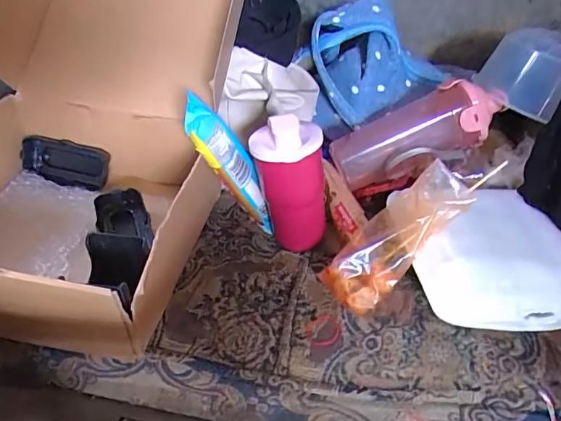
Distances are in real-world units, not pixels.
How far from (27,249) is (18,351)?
0.113 meters

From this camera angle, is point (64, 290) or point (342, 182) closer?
point (64, 290)

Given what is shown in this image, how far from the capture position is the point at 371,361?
0.403 m

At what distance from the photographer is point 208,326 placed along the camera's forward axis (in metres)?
0.429

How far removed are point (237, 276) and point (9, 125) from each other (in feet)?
1.132

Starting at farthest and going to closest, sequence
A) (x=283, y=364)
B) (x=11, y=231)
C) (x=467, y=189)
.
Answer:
(x=11, y=231)
(x=467, y=189)
(x=283, y=364)

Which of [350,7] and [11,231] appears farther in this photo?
[350,7]

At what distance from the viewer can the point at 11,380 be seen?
42.5 centimetres

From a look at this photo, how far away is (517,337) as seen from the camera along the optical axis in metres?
0.432

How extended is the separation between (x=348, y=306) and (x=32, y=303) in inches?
10.79

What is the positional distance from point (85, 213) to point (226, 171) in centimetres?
18.1

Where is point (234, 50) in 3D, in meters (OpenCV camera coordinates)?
(-0.057, -0.198, 0.560)

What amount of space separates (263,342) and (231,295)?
2.68 inches

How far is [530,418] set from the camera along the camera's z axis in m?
0.370

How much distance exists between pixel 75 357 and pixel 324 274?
0.252 metres

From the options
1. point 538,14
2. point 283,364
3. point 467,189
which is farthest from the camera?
point 538,14

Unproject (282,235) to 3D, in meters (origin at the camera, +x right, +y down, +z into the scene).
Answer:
(0.002, 0.034, 0.618)

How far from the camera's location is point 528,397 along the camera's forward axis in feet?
1.240

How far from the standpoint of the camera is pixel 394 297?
1.523 feet

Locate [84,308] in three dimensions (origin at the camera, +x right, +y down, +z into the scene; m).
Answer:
(-0.149, 0.074, 0.344)

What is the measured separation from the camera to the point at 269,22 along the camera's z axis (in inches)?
23.19

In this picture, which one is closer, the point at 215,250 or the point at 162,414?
the point at 162,414

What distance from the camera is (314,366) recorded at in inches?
15.62
